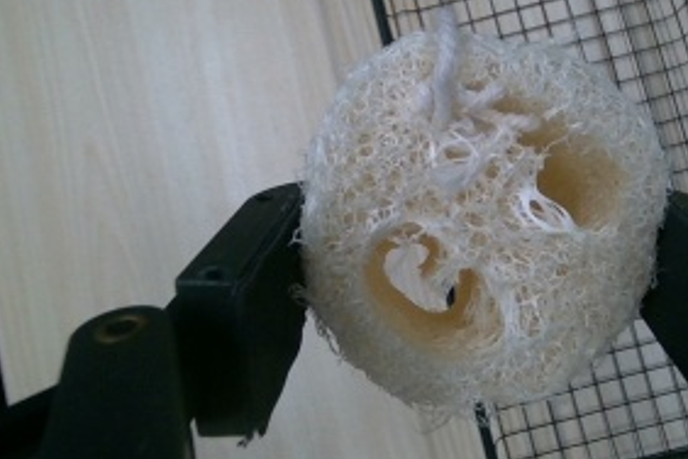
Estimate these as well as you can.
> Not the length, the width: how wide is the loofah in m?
0.049 meters
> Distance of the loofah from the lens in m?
0.068 meters
